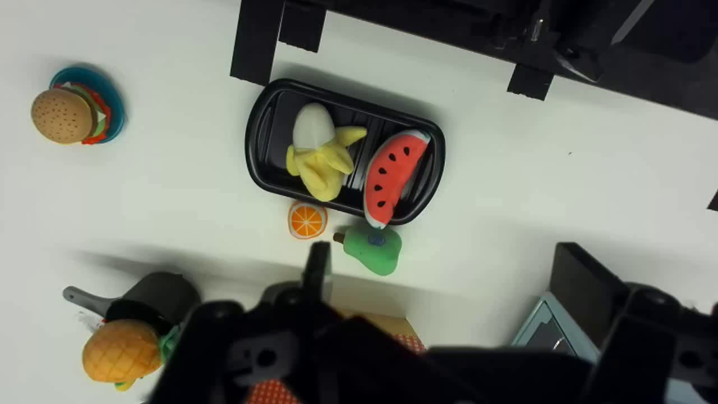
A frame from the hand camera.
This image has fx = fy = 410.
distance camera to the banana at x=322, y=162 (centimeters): 51.2
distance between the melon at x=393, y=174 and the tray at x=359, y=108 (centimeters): 9.3
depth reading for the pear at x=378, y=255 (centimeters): 55.8
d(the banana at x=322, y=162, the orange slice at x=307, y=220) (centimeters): 9.2
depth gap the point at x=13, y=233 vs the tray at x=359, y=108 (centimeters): 12.0
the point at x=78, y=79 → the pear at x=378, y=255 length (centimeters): 44.5
